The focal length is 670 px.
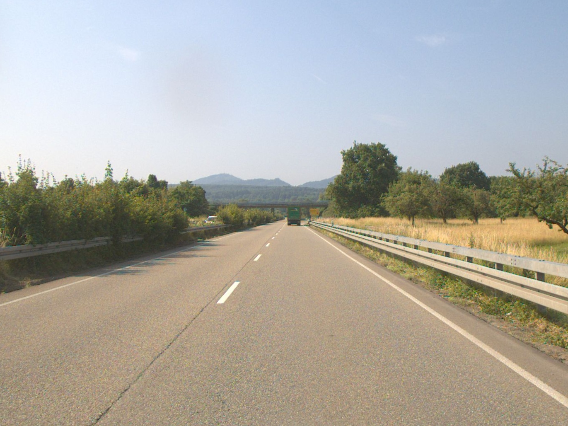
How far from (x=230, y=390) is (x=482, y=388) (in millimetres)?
2306

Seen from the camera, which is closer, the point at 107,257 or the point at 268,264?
the point at 268,264

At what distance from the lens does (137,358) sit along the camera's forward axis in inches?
287

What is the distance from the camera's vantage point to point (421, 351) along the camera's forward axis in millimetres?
7748

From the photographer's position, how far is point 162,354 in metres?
7.53

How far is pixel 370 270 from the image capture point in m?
19.7

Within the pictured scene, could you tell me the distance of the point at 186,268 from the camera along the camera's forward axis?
64.3 ft

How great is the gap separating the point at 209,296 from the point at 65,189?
8774 mm

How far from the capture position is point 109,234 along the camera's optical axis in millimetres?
24605

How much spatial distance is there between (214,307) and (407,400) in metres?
6.19

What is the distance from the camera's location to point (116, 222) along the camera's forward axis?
25364mm

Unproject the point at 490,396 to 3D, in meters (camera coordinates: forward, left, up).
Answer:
(5.82, -1.82, -1.54)

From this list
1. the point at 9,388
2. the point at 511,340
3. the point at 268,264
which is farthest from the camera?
the point at 268,264

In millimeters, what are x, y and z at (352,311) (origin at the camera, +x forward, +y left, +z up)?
(11097, -1138, -1553)

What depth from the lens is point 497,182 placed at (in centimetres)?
4051

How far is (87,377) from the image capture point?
6.40m

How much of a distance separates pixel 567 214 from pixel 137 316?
102 ft

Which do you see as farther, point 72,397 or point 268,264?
point 268,264

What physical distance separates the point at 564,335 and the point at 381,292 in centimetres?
538

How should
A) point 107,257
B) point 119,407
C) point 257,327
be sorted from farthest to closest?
point 107,257 > point 257,327 > point 119,407

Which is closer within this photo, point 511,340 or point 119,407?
point 119,407

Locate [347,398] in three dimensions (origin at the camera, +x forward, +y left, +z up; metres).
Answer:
(5.76, -0.55, -1.53)

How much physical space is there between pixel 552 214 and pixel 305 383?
111 feet
